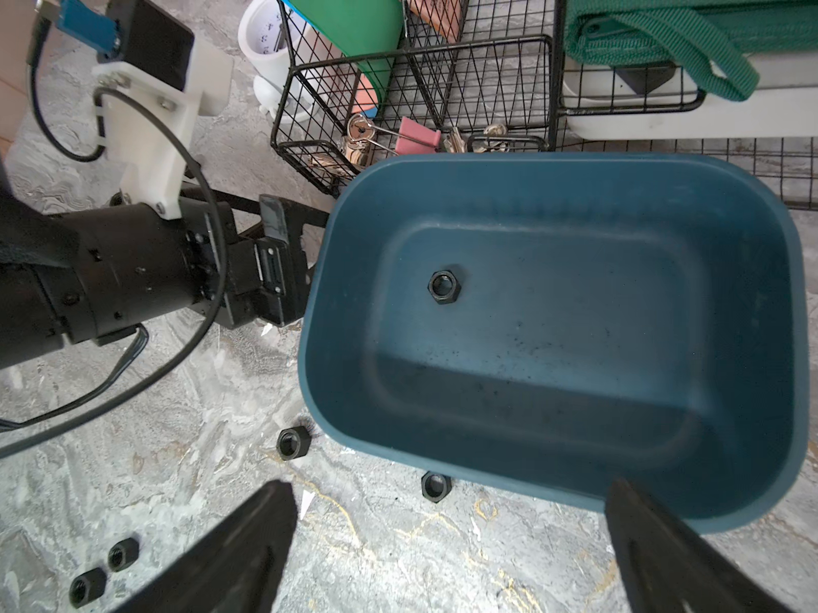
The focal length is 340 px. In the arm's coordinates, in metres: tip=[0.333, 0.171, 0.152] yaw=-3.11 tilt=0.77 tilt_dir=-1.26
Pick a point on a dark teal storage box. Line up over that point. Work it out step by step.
Dark teal storage box: pixel (566, 329)
Going straight down, the gripper lands at: (508, 447)
Gap right in the picture ≈ 0.040 m
Gap up in the picture ≈ 0.071 m
Picture right, in the arm's axes = (cos(yaw), sin(yaw)) = (cos(-3.11), sin(-3.11)) = (-1.000, -0.032)
Picture up, in the arm's axes = (-sin(yaw), cos(yaw)) = (0.032, -1.000)
Move = gap right × picture right + gap up × picture up = 0.040 × (-1.000, -0.032) + 0.071 × (0.032, -1.000) = (-0.038, -0.072) m
Goal = tip + move = (0.333, 0.171) + (-0.038, -0.072) = (0.295, 0.099) m
Length of the move = √((-0.038)² + (-0.072)²) = 0.081 m
Lined up before moving (within 0.02 m)? 0.081 ≥ 0.02, so no
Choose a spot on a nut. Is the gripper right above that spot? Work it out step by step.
Nut: pixel (435, 486)
Going straight down, the gripper lands at: (508, 447)
Gap right in the picture ≈ -0.051 m
Gap up in the picture ≈ -0.025 m
Picture right, in the arm's axes = (cos(yaw), sin(yaw)) = (cos(-3.11), sin(-3.11)) = (-1.000, -0.032)
Picture up, in the arm's axes = (-sin(yaw), cos(yaw)) = (0.032, -1.000)
Move = gap right × picture right + gap up × picture up = -0.051 × (-1.000, -0.032) + (-0.025) × (0.032, -1.000) = (0.050, 0.027) m
Goal = tip + move = (0.333, 0.171) + (0.050, 0.027) = (0.383, 0.198) m
Length of the move = √(0.050² + 0.027²) = 0.057 m
Lined up (within 0.02 m)? 0.057 ≥ 0.02, so no
